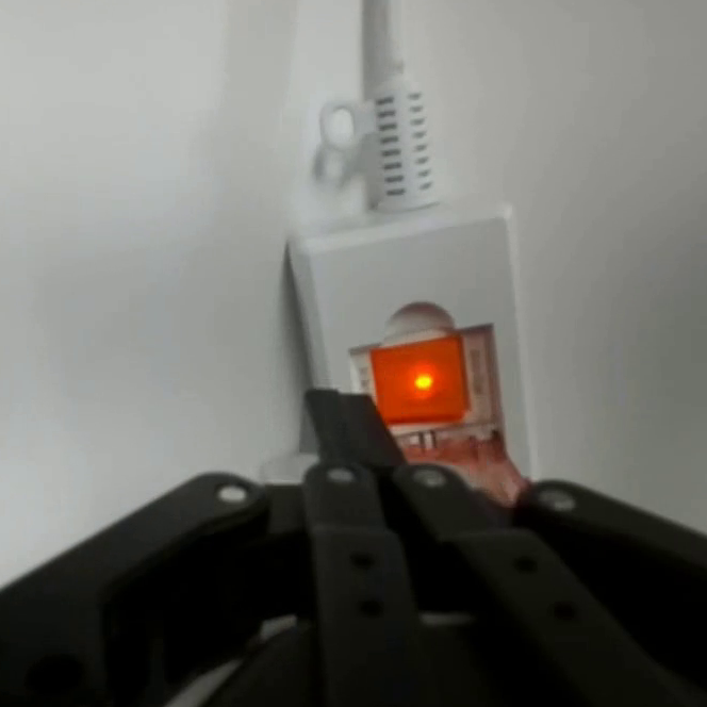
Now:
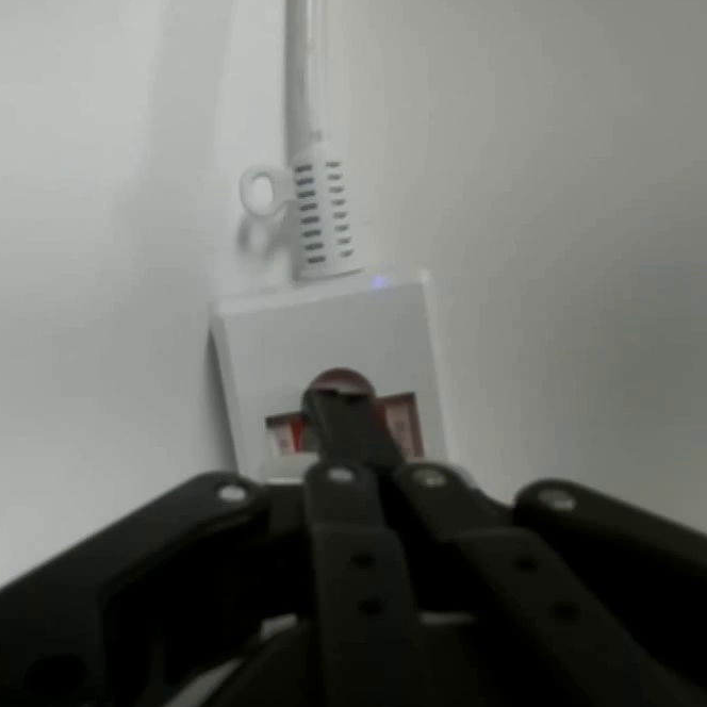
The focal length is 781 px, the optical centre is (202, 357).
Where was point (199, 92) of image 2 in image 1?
[276, 20]
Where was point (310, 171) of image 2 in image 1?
[391, 104]
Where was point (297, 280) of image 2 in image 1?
[374, 210]
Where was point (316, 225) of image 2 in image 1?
[397, 158]
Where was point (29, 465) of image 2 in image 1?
[114, 390]
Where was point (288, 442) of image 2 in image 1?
[367, 370]
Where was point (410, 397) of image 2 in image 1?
[488, 328]
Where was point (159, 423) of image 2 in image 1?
[236, 350]
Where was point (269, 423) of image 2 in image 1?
[351, 353]
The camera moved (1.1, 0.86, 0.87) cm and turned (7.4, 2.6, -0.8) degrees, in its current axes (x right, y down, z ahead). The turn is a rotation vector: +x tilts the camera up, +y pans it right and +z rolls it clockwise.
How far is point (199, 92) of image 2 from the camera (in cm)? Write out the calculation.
Same point in image 1: (276, 20)
Lens distortion: small
With the camera's turn undone = (276, 20) rotated by (-7.4, -2.6, 0.8) degrees = (242, 136)
Shift in y = 136 − 92 = 44 px
Pixels from centre = 136 − 357 = -221 px
Depth = (focal length × move down − pixels from centre × move ahead) / shift = (781 × 0.86 − (-221) × 0.87) / 44 = (671.66 − (-192.27)) / 44 = 863.93 / 44 = 19.6 cm
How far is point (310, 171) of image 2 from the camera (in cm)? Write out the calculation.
Same point in image 1: (391, 104)
Lens distortion: small
With the camera's turn undone = (391, 104) rotated by (-7.4, -2.6, 0.8) degrees = (351, 216)
Shift in y = 216 − 171 = 45 px
Pixels from centre = 216 − 357 = -141 px
Depth = (focal length × move down − pixels from centre × move ahead) / shift = (781 × 0.86 − (-141) × 0.87) / 45 = (671.66 − (-122.67)) / 45 = 794.33 / 45 = 17.7 cm
